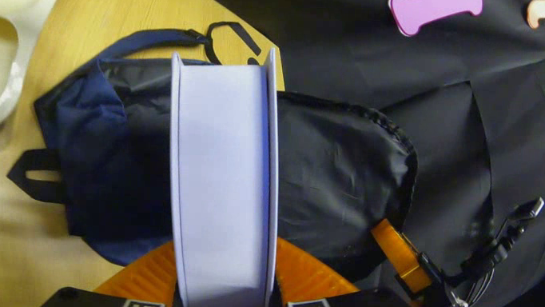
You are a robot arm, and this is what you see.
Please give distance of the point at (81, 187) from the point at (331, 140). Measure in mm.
The distance separating the point at (81, 187) and the point at (331, 140) is roughly 263 millimetres.
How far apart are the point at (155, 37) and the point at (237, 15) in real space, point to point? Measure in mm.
The real-world distance between the point at (155, 37) and the point at (237, 15) is approximately 310 millimetres.
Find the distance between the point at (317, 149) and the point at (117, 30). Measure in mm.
Measured in 3D, the distance from the point at (317, 149) to the point at (117, 30) is 321 millimetres.
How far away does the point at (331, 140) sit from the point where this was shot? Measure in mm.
The z-distance from the camera to the point at (331, 140) is 265 millimetres.
